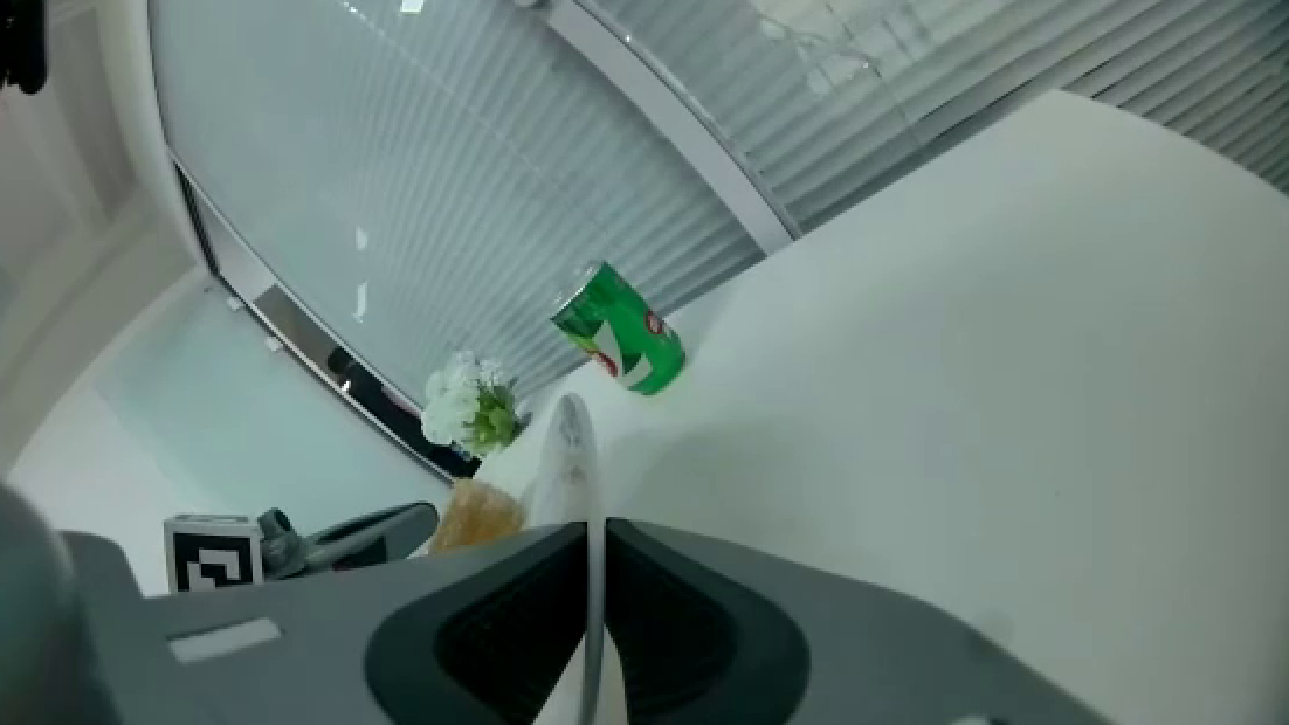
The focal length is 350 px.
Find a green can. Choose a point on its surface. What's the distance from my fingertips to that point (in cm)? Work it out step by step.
Where the fingertips would meet: pixel (582, 516), depth ≈ 10.7 cm
Green can: pixel (602, 314), depth ≈ 25.5 cm
Forward = object depth − fingertip depth = 25.5 − 10.7 = 14.8 cm
Right of the fingertips ≈ 0.5 cm
Down from the fingertips ≈ -7.9 cm
Distance = √(forward² + right² + down²) = √(14.8² + 0.5² + (-7.9)²) = 16.8 cm
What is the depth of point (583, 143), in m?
0.353
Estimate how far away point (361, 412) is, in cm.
168.2
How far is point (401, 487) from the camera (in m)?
1.682
